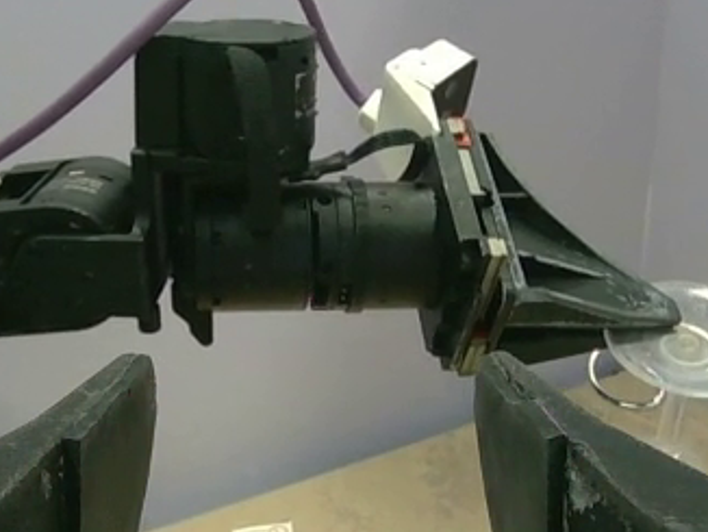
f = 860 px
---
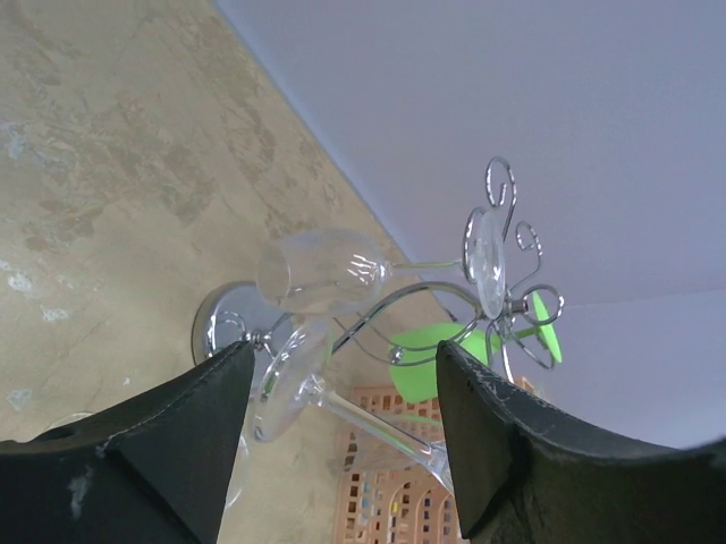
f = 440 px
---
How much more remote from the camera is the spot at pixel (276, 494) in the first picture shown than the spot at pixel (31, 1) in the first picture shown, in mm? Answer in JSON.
{"value_mm": 190}
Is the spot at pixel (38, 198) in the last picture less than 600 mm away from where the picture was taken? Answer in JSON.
{"value": true}
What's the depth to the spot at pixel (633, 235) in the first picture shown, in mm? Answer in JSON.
{"value_mm": 1005}
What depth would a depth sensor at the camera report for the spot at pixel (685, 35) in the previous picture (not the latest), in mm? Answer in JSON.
{"value_mm": 888}
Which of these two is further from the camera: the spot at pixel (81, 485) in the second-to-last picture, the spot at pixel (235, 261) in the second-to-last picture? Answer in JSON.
{"value": "spot at pixel (235, 261) in the second-to-last picture"}
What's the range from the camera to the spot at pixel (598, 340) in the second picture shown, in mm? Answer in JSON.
{"value_mm": 964}
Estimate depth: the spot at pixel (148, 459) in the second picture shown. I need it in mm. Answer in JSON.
{"value_mm": 75}
